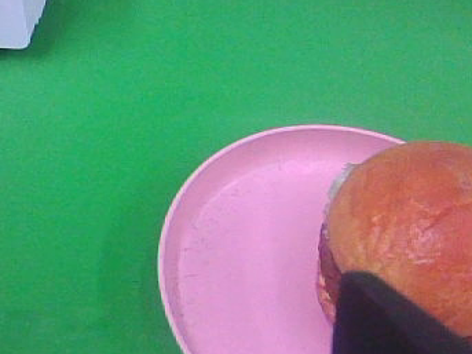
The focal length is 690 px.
Query: gripper to the burger @ (442, 232): go left or go right? Tell me briefly.
Result: Right, that's it.
Query: what's the forward distance to the burger @ (442, 232) from the fingertips along the gripper's axis
Tell me briefly.
Result: 15.3 cm.
Query: How far must I translate sideways so my jaws align with the pink plate @ (253, 270)? Tell me briefly.
Result: 7.0 cm to the right, approximately.
Query: What's the approach distance from the fingertips to the pink plate @ (253, 270)? Tell me briefly.
Result: Around 24.9 cm forward.
